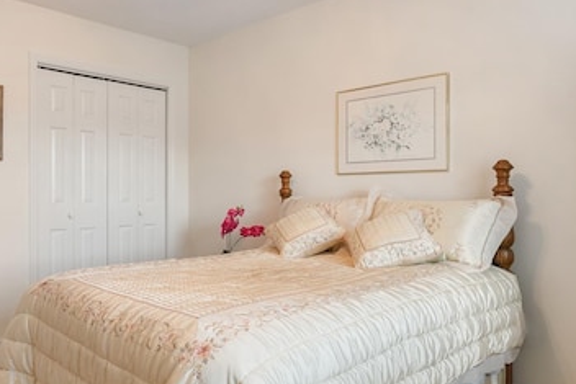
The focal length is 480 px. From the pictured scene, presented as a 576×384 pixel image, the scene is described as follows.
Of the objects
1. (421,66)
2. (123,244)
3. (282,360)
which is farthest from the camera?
(123,244)

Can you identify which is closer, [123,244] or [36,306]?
[36,306]

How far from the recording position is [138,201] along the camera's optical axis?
4.00 metres

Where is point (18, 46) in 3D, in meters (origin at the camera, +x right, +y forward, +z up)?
(-1.90, 3.16, 1.03)

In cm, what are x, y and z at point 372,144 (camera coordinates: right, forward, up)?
(51, 326, 29)

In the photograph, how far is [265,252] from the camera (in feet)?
9.54

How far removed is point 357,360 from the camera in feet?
4.54

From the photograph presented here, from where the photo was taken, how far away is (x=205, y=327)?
1.22 meters

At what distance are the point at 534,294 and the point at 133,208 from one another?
2882mm

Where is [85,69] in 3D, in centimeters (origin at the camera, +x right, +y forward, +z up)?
(-158, 356, 95)

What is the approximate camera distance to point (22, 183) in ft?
10.3

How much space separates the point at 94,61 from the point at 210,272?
2350 millimetres

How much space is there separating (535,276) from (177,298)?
2000 millimetres

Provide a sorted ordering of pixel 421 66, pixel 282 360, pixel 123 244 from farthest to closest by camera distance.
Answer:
pixel 123 244, pixel 421 66, pixel 282 360

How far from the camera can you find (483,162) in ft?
9.45

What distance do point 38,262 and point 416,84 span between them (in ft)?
9.26

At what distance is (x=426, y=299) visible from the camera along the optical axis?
183 centimetres

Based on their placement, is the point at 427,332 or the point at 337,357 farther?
the point at 427,332

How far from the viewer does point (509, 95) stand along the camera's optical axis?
2.82 m

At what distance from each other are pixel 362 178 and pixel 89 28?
2.36m

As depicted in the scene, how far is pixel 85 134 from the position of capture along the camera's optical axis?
3606mm

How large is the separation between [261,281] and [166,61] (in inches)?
114

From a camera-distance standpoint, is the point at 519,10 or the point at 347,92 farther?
the point at 347,92
